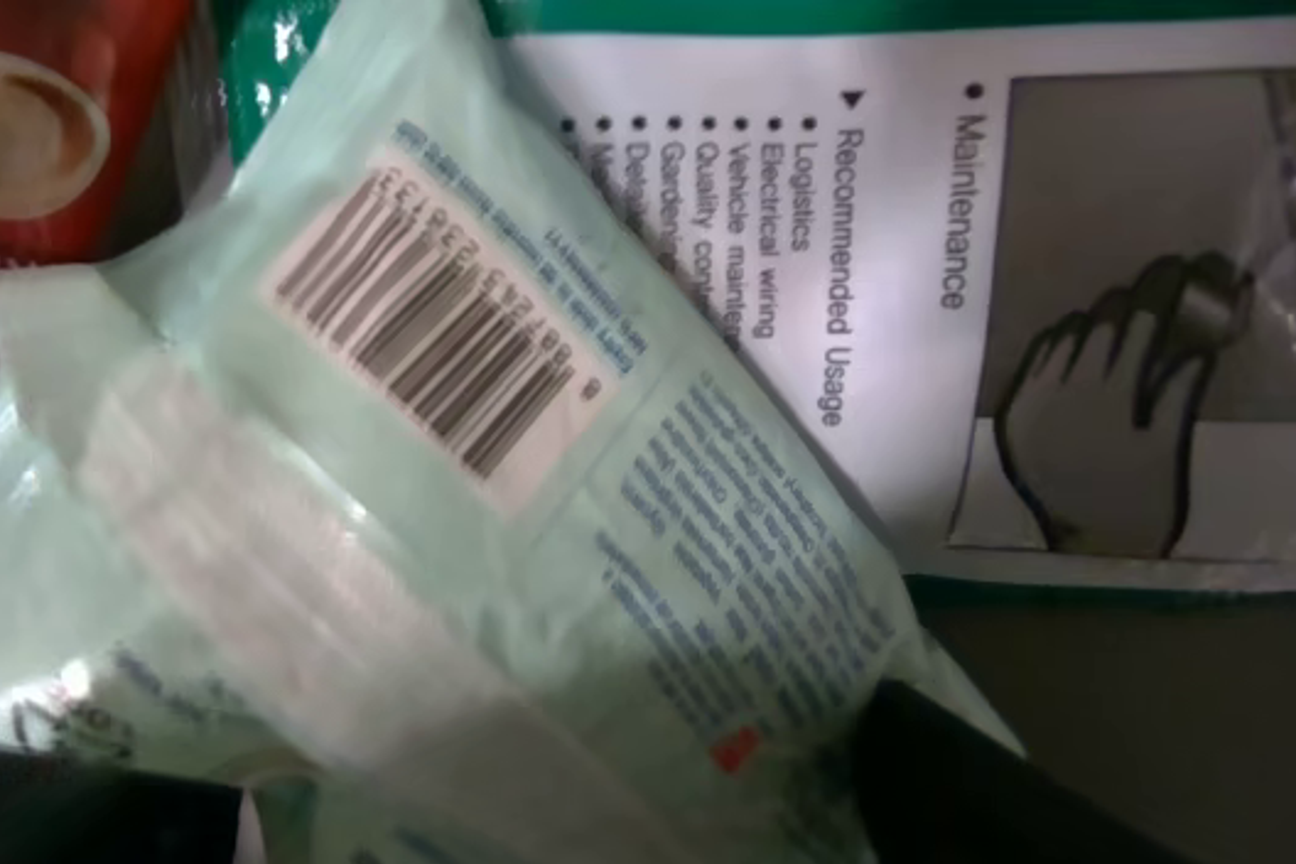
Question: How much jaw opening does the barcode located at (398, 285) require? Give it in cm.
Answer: I'd estimate 1.8 cm.

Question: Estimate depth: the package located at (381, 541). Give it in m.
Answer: About 0.074 m.

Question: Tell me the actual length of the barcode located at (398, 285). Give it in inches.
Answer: 1.2 in end to end.

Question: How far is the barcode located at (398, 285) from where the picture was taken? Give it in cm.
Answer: I'd estimate 7.6 cm.

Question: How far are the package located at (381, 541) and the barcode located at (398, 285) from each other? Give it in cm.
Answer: ~2.4 cm

